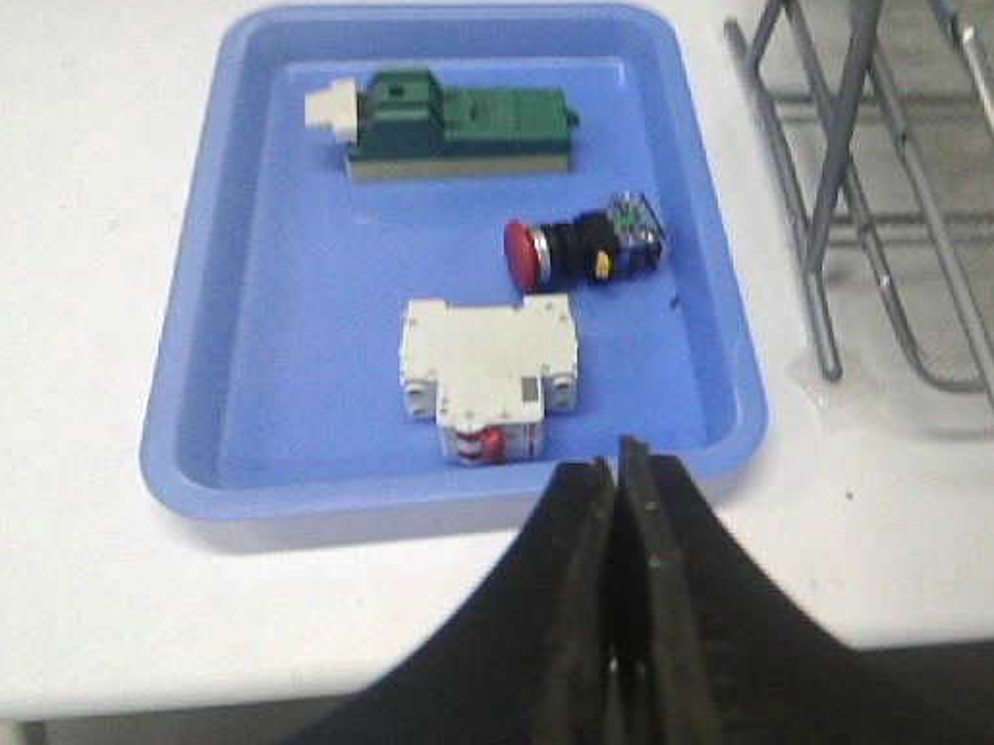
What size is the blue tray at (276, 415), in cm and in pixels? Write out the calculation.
Physical size ≈ 25.7 cm
Edges: (177, 270), (721, 223)
Size in pixels = √((721 − 177)² + (270 − 223)²) = 546 px
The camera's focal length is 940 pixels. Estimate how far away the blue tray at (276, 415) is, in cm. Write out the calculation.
Distance from the camera = focal length × physical size / size in pixels = 940 × 25.7 / 546 = 44.2 cm
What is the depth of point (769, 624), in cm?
7.6
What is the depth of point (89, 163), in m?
0.507
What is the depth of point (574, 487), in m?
0.109
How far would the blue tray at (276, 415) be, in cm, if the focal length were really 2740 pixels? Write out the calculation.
Distance from the camera = focal length × physical size / size in pixels = 2740 × 25.7 / 546 = 129.0 cm
